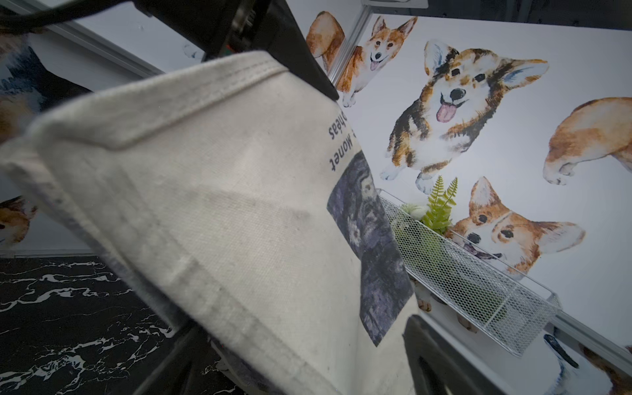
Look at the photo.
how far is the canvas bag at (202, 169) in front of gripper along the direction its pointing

1.9cm along the approach axis.

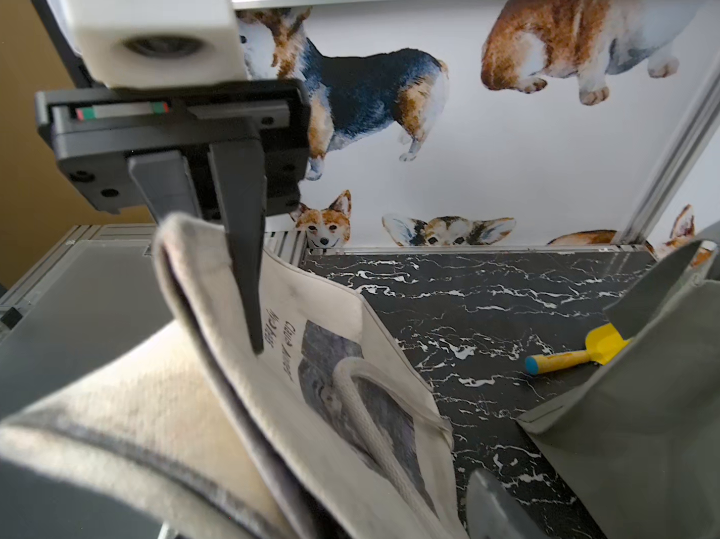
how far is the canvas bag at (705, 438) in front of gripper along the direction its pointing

14.1cm along the approach axis.

